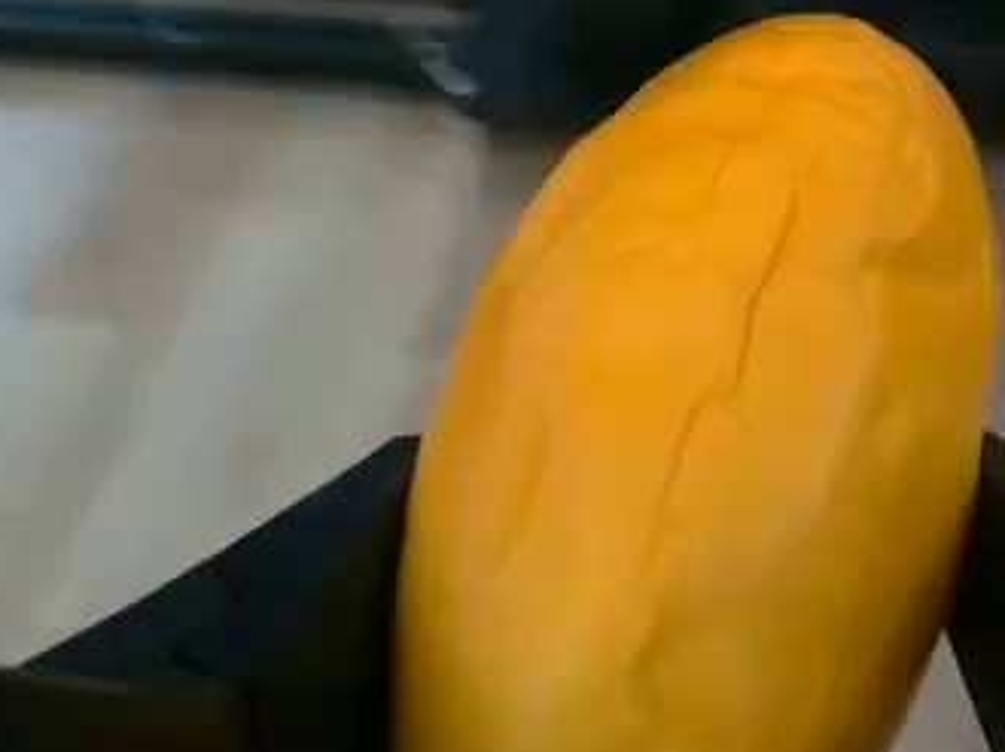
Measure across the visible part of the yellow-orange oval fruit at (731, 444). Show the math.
True span ≈ 4.9 cm
Opposite edges: (437, 406), (980, 477)
Apparent span = sqrt((980 - 437)^2 + (477 - 406)^2) = 548 px
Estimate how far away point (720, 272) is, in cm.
8.0
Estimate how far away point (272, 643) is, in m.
0.07
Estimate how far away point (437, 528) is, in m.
0.08
